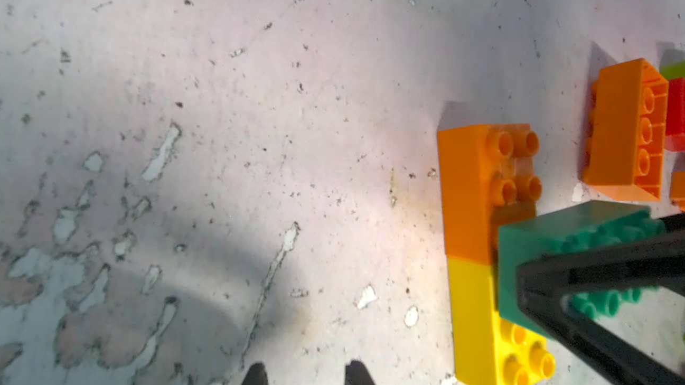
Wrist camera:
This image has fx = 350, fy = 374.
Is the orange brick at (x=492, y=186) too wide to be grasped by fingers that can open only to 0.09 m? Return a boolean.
False
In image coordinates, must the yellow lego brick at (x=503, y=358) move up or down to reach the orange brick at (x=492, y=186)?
up
